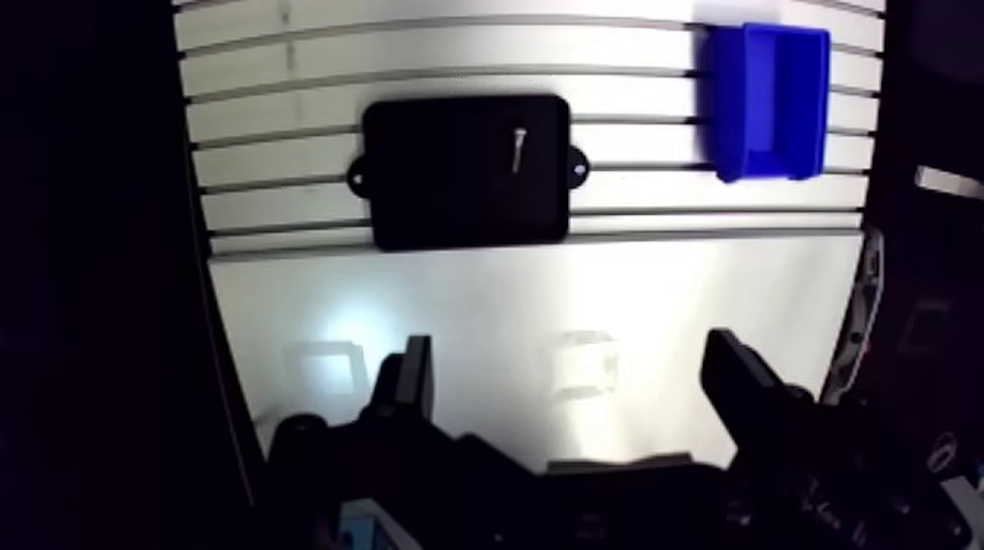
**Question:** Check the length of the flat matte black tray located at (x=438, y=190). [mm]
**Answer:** 244 mm.

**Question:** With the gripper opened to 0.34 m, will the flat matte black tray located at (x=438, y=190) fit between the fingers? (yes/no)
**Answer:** Yes.

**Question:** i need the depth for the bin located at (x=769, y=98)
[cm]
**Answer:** 52.8 cm.

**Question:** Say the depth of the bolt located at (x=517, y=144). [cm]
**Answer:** 53.4 cm.

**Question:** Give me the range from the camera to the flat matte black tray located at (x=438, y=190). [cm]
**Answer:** 55.4 cm.

